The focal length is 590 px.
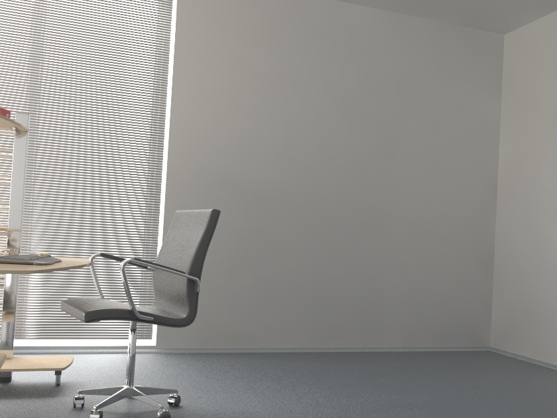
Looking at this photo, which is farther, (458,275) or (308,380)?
(458,275)

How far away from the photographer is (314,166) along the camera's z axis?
497 centimetres

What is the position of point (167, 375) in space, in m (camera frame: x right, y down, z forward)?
(-0.72, 1.07, 3.77)

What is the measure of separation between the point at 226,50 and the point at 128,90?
33.1 inches

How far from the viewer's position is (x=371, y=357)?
475cm

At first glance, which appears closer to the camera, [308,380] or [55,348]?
[308,380]

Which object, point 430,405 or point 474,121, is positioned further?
point 474,121

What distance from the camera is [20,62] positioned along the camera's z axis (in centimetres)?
432

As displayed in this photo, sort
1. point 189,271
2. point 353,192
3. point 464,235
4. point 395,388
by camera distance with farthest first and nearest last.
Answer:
1. point 464,235
2. point 353,192
3. point 395,388
4. point 189,271

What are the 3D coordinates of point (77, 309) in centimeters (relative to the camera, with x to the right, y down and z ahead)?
(-94, 47, 274)

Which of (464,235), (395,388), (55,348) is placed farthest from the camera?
(464,235)

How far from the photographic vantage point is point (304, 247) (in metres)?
4.91

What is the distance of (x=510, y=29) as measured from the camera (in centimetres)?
551

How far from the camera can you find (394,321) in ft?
16.9

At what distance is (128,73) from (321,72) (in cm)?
159

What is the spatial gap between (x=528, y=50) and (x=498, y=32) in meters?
0.40

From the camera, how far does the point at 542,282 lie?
4.93m

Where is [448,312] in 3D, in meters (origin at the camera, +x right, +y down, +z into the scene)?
(1.55, 0.95, 5.34)

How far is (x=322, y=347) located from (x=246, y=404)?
183 cm

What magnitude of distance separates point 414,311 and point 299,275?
115cm

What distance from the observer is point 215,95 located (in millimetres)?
4712

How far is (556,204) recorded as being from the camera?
485cm

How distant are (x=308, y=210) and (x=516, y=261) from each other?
1955 millimetres
